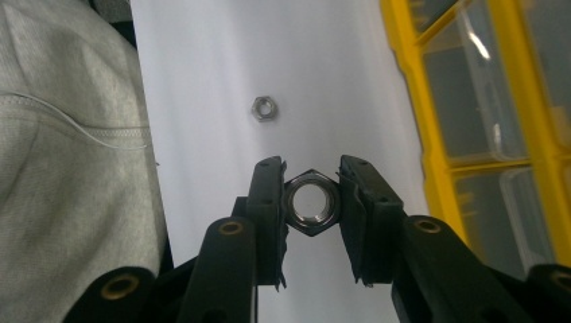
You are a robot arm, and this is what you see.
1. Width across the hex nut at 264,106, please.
0.022 m
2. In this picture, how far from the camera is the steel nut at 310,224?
0.090 m
